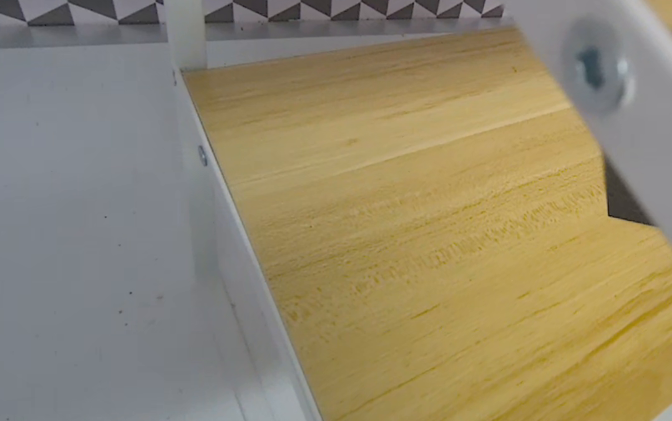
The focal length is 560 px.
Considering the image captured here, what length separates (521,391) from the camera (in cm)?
19.8

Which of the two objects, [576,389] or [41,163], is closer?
[576,389]

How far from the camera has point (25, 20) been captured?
491 millimetres

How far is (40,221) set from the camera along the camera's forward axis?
411mm

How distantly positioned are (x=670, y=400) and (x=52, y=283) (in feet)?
1.103

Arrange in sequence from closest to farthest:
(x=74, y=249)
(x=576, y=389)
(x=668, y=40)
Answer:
(x=668, y=40) < (x=576, y=389) < (x=74, y=249)

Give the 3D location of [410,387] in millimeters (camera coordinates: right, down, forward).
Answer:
(26, 55, 197)

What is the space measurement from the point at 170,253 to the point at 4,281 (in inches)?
2.97

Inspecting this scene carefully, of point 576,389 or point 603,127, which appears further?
point 576,389

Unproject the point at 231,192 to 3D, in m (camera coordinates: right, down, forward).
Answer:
(-0.033, -0.007, 0.230)

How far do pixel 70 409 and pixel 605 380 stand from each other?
0.275 meters

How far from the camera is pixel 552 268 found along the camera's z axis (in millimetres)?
221

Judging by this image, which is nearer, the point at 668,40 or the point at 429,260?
the point at 668,40

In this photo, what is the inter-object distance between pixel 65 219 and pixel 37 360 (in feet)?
0.257

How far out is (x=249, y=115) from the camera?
24.7 cm

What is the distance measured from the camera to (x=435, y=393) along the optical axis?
0.643 ft

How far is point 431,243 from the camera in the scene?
0.729 ft

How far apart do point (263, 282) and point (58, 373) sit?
0.198 metres

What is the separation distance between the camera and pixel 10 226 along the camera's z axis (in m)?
0.409

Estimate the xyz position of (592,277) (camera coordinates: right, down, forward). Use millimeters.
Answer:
(106, 29, 220)

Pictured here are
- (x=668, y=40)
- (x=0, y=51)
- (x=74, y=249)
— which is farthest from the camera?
(x=0, y=51)

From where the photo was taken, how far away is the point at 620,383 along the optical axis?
0.657ft

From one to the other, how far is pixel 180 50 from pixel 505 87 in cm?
14.0
